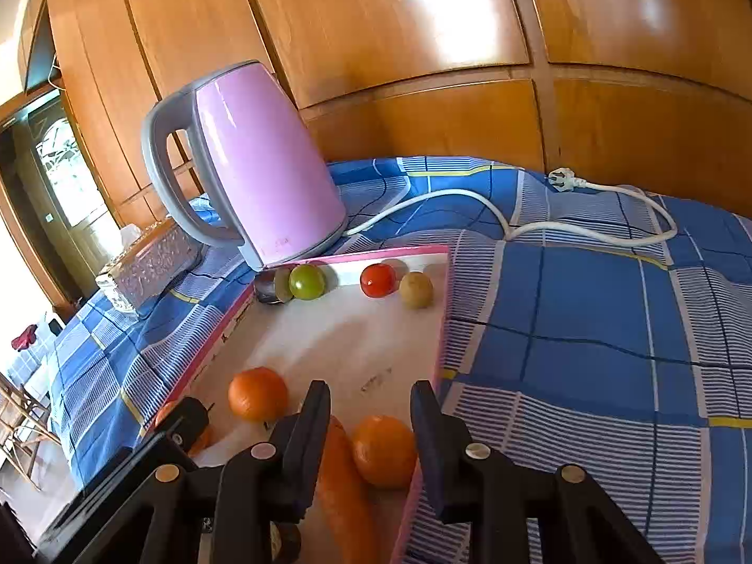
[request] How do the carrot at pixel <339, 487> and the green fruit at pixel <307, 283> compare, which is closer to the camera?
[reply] The carrot is closer.
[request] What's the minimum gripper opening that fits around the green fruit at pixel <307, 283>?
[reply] Just about 3.3 centimeters.
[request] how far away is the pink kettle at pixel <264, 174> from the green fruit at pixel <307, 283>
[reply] My estimate is 12.9 centimeters.
